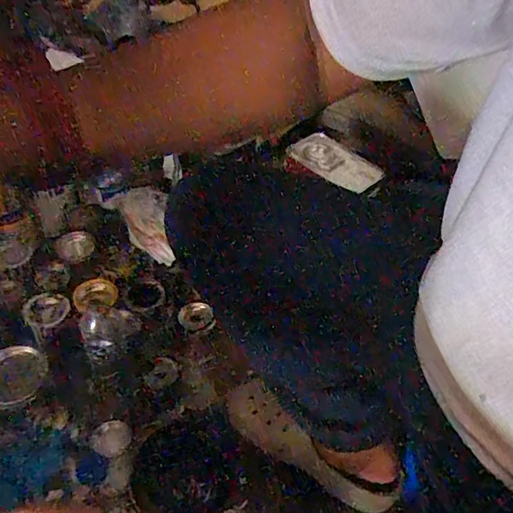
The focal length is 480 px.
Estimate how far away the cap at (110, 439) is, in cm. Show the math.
Endpoints: (89, 439), (132, 438)
True size ~ 6.4 cm
Apparent size = sqrt((132 - 89)**2 + (439 - 438)**2) = 43 px
Depth = focal length * true size / apparent size = 480 * 6.4 / 43 = 71.4 cm
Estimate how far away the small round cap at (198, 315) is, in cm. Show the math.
Endpoints: (177, 317), (214, 317)
True size ~ 6.5 cm
Apparent size = 214 - 177 = 37 px
Depth = focal length * true size / apparent size = 480 * 6.5 / 37 = 84.3 cm
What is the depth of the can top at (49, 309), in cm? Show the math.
Endpoints: (21, 310), (70, 310)
True size ~ 8.1 cm
Apparent size = 70 - 21 = 49 px
Depth = focal length * true size / apparent size = 480 * 8.1 / 49 = 79.3 cm
